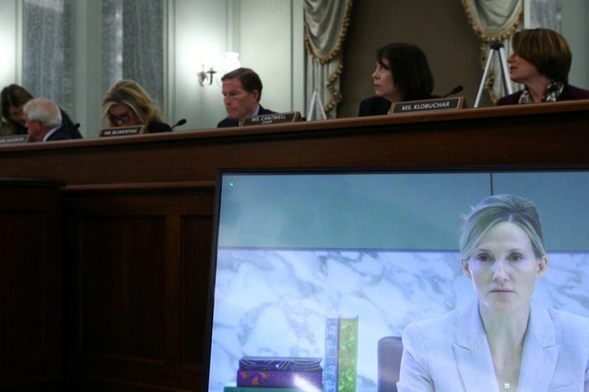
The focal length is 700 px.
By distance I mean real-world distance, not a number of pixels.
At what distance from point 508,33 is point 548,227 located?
4.95 metres

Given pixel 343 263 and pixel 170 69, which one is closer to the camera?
pixel 343 263

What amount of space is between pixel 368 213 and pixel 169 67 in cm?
581

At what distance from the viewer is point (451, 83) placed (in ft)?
20.5

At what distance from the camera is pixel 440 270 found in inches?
48.6

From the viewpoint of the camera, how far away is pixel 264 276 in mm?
1345

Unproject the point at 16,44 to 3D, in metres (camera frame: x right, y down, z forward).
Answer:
(-2.29, -1.25, 5.80)

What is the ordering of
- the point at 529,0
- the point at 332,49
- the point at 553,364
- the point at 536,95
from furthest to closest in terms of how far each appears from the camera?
the point at 332,49, the point at 529,0, the point at 536,95, the point at 553,364

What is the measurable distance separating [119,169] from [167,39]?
178 inches

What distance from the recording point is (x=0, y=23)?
19.0 feet

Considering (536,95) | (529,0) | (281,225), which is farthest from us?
(529,0)

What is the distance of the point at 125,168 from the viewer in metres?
2.49

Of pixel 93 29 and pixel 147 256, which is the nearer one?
pixel 147 256

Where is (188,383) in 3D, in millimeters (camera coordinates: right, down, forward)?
(-317, 562, 2109)

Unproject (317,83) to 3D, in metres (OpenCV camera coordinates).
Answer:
(0.22, -1.09, 6.81)

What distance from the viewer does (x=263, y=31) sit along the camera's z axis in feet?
23.7

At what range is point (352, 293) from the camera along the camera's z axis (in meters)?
1.28

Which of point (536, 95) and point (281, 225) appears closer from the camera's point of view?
point (281, 225)

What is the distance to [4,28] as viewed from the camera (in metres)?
5.80

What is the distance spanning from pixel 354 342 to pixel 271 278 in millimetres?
205

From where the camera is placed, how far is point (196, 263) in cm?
215

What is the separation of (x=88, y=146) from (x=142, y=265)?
61cm

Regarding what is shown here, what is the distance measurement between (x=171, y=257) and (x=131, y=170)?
1.45ft
